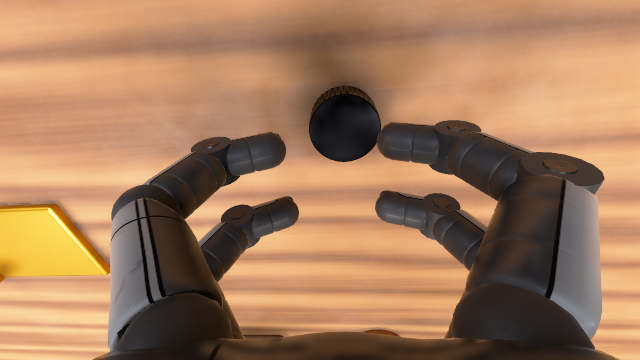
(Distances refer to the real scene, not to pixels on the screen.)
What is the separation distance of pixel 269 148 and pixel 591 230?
96 millimetres

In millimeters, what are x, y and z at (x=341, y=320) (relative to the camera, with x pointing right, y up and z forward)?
(26, -167, 299)

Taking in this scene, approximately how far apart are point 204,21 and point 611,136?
0.841ft

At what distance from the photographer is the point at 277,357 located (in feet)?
0.109

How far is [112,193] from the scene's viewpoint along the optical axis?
0.205 meters

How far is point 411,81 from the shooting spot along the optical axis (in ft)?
0.484

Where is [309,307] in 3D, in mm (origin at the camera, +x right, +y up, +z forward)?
(-12, -145, 286)

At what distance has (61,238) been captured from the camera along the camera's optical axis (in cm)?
22.6

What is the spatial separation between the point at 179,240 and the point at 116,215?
2.5cm

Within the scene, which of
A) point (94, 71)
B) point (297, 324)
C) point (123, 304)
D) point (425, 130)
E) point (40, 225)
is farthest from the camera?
point (297, 324)

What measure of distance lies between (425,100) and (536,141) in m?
0.082

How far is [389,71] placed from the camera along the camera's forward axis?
0.476 feet

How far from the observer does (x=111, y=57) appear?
14.7 cm

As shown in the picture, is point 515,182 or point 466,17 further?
point 466,17

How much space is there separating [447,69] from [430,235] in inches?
3.73

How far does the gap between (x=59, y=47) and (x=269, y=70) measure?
122 mm

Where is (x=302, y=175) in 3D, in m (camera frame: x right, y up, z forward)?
(-0.013, 0.003, 0.187)

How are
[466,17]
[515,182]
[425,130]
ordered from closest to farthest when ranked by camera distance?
[515,182] < [425,130] < [466,17]

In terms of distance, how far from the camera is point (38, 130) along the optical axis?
176mm

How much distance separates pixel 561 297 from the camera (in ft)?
0.131

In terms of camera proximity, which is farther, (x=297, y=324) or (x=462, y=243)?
(x=297, y=324)

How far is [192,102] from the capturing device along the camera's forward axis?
16.0 cm

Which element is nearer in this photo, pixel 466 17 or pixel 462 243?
pixel 462 243
